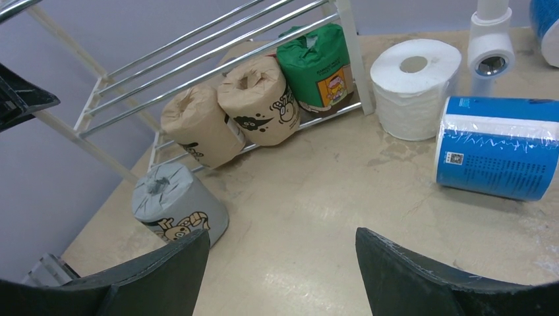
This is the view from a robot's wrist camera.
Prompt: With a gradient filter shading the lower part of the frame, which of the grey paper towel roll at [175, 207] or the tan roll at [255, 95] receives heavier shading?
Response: The grey paper towel roll

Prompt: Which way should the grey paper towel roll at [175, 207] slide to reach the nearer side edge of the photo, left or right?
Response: Left

